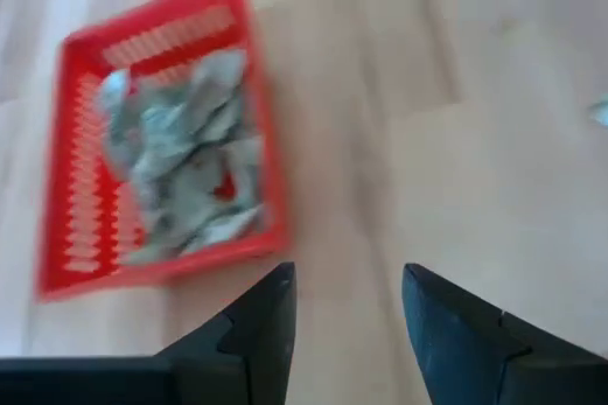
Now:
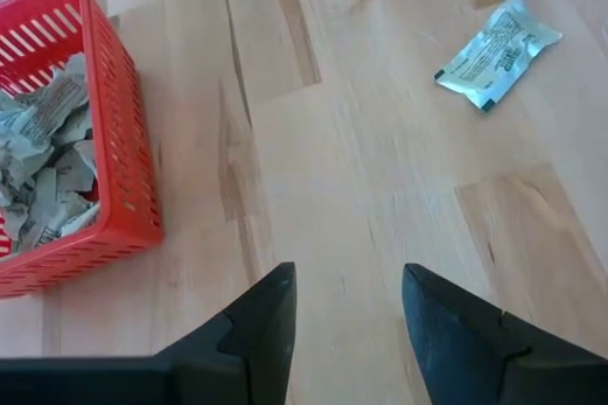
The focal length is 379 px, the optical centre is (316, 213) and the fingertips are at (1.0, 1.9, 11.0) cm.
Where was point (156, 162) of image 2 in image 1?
[285, 165]
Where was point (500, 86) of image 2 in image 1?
out of view
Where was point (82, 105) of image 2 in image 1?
[221, 105]
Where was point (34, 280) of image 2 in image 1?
[173, 276]
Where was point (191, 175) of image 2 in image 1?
[321, 183]
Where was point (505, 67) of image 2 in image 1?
out of view
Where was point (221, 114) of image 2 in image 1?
[353, 124]
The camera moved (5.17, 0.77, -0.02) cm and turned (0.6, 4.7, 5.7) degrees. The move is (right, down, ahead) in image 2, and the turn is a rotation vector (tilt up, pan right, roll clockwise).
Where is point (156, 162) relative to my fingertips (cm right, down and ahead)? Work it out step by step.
Same point in image 1: (285, 165)
Lens distortion: small
Corrected for the turn = (285, 165) rotated by (-0.6, -4.7, -5.7) degrees = (249, 173)
Disparity in x = 249 − 156 = 93 px
Pixels from centre = 249 − 316 = -67 px
Depth = (focal length × move right − pixels from centre × move ahead) / disparity = (379 × 5.17 − (-67) × (-0.02)) / 93 = (1959.43 − 1.34) / 93 = 1958.09 / 93 = 21.1 cm
Right of the camera = (x − centre x) × depth / focal length = (156 − 316) × 21.1 / 379 = -8.9 cm
Down from the camera = (y − centre y) × depth / focal length = (162 − 213) × 21.1 / 379 = -2.8 cm
From the fingertips = (right, down, depth) − fingertips = (-8.9, -2.8, 21.1) − (1.0, 1.9, 11.0) = (-9.9, -4.7, 10.1) cm
Is that point where the fingertips would close? no
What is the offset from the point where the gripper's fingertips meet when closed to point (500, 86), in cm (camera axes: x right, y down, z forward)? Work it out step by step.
Same point in image 1: out of view, so can't triangulate
Depth ≈ 17.6 cm
Right of the camera = (x − centre x) × depth / focal length = (500 − 316) × 17.6 / 379 = 8.5 cm
Down from the camera = (y − centre y) × depth / focal length = (86 − 213) × 17.6 / 379 = -5.9 cm
From the fingertips = (right, down, depth) − fingertips = (8.5, -5.9, 17.6) − (1.0, 1.9, 11.0) = (7.5, -7.8, 6.6) cm
Is that point where the fingertips would close? no
